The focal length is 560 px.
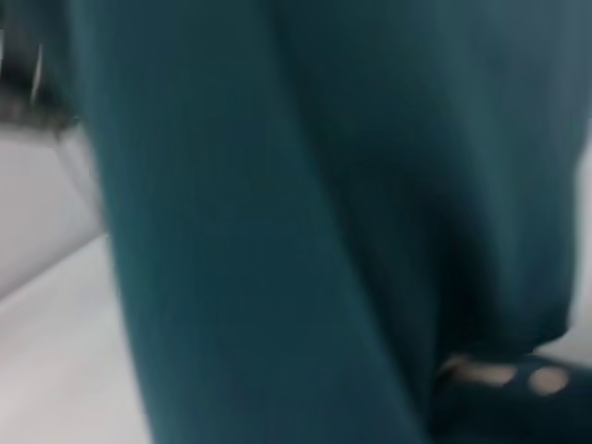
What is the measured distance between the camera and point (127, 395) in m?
0.416

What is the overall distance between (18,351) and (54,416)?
0.147m

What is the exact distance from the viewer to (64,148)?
69.9 cm

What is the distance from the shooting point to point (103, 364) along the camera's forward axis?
0.465m

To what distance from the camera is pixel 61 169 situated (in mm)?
702

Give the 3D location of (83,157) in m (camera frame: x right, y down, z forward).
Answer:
(-0.275, -0.085, 0.715)

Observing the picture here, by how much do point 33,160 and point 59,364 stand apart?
296 millimetres

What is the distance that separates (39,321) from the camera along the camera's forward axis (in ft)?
1.930

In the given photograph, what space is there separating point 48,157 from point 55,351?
275 mm

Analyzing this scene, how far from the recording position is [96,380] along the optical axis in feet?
1.475

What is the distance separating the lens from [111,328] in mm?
512

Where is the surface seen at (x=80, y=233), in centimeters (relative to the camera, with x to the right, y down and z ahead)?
(-28.7, 1.2, 73.2)

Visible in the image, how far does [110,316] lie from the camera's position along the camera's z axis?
0.535 metres

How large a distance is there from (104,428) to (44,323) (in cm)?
22.8

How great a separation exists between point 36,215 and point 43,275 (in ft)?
0.245

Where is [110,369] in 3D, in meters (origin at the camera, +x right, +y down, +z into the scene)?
(-0.154, 0.117, 0.456)

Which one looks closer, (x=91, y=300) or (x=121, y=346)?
(x=121, y=346)

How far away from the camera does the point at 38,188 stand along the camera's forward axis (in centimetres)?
69.1

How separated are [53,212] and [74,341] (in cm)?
24.5
